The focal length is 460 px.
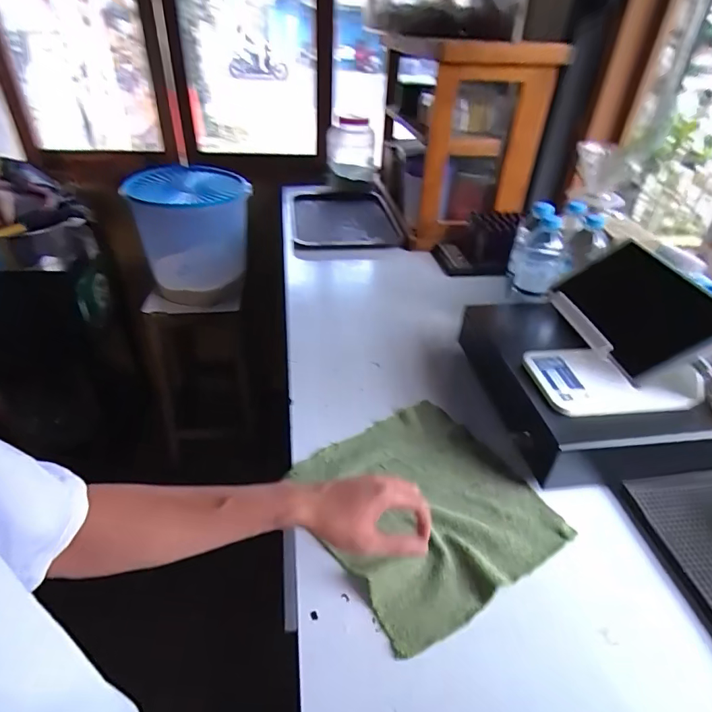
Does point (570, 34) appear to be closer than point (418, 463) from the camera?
No

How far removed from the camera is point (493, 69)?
0.987 m

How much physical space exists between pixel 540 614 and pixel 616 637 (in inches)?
3.06

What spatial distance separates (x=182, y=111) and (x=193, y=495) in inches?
55.34

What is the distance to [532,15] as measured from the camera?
1304 millimetres

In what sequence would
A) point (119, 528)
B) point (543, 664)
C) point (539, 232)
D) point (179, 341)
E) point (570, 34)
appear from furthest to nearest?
1. point (179, 341)
2. point (570, 34)
3. point (539, 232)
4. point (543, 664)
5. point (119, 528)

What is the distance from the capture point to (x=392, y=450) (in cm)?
63.5

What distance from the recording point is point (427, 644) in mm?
442

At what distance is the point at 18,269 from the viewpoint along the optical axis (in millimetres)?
1294

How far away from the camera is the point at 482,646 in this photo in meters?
0.443

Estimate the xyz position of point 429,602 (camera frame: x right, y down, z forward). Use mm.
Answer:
(76, 255, 476)

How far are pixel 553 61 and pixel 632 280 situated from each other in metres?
0.650

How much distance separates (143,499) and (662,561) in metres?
0.580

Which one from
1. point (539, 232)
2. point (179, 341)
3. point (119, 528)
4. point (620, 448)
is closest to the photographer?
point (119, 528)

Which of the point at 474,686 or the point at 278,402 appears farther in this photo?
the point at 278,402

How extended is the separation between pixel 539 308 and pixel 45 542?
0.753 meters

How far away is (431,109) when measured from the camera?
4.196ft

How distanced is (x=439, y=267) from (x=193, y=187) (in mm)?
739

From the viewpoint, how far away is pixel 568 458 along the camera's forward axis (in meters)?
0.556

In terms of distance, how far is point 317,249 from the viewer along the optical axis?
1.145m

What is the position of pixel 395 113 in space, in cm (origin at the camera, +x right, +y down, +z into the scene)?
(12.1, -74.3, 140.7)

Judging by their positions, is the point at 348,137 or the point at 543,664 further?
the point at 348,137

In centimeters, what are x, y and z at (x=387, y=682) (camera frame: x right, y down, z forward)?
(2.9, 29.9, 42.0)
